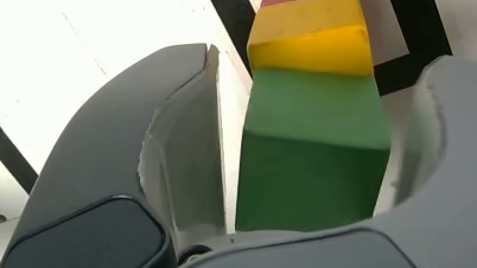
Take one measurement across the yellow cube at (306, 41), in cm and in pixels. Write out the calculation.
Physical size ≈ 3.9 cm
Opposite edges: (249, 51), (367, 31)
Size in pixels = √((367 − 249)² + (51 − 31)²) = 120 px
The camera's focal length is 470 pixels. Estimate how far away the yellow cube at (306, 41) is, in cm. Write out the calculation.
Depth = focal length × physical size ÷ size in pixels = 470 × 3.9 ÷ 120 = 15.3 cm
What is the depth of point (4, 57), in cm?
27.7
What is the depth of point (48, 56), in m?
0.27
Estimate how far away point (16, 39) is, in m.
0.27
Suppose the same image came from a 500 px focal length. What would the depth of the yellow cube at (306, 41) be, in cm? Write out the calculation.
Depth = focal length × physical size ÷ size in pixels = 500 × 3.9 ÷ 120 = 16.2 cm
